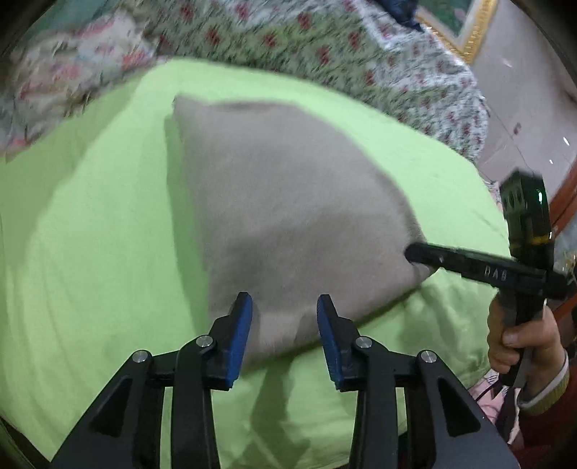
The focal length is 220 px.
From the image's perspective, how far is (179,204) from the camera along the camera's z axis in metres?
0.182

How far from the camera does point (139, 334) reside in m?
0.114

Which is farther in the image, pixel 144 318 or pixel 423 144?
pixel 423 144

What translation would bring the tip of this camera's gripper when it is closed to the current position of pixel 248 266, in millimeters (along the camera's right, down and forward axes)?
(-21, -21, 2)

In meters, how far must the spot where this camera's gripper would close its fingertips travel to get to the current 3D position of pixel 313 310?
0.021

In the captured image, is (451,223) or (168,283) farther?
(451,223)

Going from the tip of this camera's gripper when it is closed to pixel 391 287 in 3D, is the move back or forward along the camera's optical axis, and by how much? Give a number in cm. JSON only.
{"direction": "forward", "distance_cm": 3.6}

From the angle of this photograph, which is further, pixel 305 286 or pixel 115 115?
pixel 115 115

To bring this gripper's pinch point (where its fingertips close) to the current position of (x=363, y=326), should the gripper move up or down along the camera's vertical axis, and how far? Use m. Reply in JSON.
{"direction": "down", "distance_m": 0.035}

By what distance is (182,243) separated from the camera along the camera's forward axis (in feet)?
0.535

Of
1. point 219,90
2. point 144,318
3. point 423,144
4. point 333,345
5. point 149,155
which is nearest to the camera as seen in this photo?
point 333,345

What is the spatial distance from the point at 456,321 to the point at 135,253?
14.22 inches

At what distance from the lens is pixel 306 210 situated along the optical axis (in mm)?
160

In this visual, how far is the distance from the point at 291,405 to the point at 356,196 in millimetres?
177

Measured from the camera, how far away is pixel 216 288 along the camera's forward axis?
0.125m

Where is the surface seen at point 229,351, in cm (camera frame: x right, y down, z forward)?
(-2.0, 3.9, 7.2)

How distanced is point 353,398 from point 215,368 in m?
0.124

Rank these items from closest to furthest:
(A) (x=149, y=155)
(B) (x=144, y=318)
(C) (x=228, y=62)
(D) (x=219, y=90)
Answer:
(B) (x=144, y=318), (A) (x=149, y=155), (D) (x=219, y=90), (C) (x=228, y=62)

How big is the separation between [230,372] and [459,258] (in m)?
0.185

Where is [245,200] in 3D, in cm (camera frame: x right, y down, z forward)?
(-2.7, -2.9, 15.0)

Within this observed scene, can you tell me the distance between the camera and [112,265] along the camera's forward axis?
131 mm

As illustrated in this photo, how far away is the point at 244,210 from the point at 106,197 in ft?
0.476

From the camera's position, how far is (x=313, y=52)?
16.41 inches

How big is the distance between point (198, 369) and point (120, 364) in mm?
91

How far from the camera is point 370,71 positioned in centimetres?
45.2

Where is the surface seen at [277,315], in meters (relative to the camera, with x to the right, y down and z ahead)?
(-0.004, 0.043, 0.128)

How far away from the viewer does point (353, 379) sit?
62 mm
